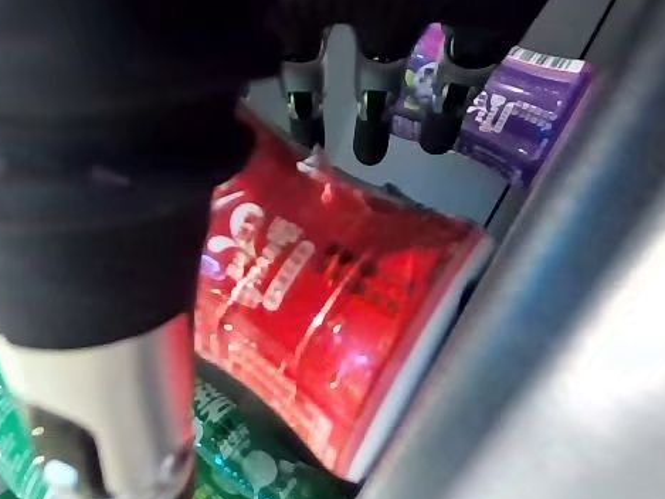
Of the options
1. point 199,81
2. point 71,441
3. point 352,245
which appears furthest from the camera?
point 352,245

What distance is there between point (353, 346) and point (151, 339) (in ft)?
0.129

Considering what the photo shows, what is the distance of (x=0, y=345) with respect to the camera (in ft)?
0.205

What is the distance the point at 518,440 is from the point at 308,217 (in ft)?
0.185

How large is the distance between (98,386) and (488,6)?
9.1 cm

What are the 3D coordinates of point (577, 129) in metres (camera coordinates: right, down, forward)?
(0.042, -0.021, 0.076)

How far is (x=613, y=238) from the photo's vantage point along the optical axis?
6.8 centimetres

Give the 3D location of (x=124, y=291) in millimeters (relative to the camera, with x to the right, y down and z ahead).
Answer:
(-30, 6, 60)

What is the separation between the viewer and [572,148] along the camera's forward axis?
0.076 m

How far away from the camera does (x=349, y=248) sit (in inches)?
3.61

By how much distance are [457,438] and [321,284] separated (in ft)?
0.125

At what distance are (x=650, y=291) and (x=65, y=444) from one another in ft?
0.310

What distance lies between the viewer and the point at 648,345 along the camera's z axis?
0.065 m

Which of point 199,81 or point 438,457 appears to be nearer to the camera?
point 199,81

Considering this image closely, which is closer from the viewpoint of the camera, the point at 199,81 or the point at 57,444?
the point at 199,81

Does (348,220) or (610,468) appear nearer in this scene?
(610,468)

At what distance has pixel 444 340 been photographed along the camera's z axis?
0.086 meters

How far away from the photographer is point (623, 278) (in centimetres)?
6.7

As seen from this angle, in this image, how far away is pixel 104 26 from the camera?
40mm

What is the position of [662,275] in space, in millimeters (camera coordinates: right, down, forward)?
(47, 4, 65)

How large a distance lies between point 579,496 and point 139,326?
72 millimetres

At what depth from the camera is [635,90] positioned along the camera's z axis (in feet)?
0.224

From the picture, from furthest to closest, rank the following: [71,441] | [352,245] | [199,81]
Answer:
[352,245] → [71,441] → [199,81]
